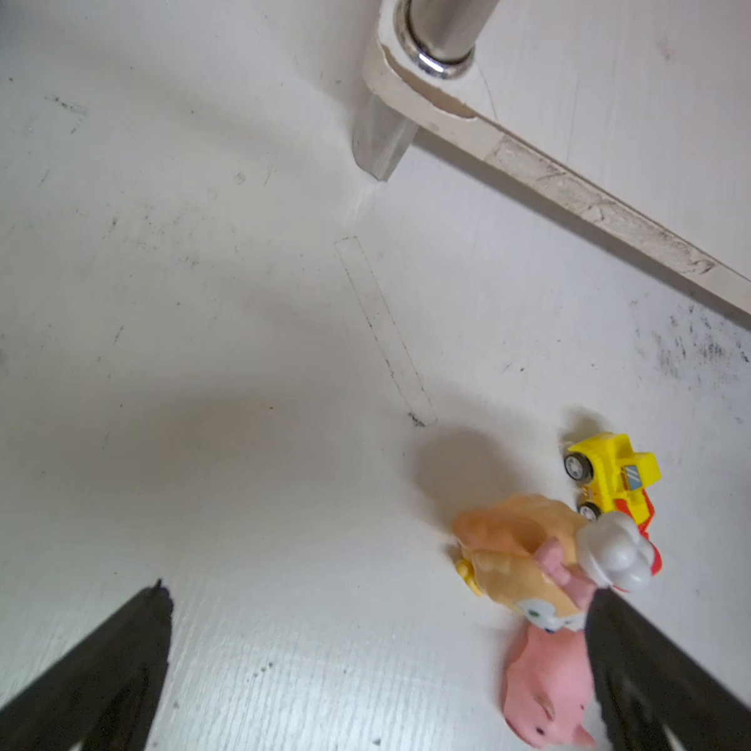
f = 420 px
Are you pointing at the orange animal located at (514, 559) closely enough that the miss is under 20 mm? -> No.
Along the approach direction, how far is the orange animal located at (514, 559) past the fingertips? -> Approximately 3.9 cm.
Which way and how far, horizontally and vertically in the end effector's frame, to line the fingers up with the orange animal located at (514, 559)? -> Right: 4.6 cm, down: 3.0 cm.
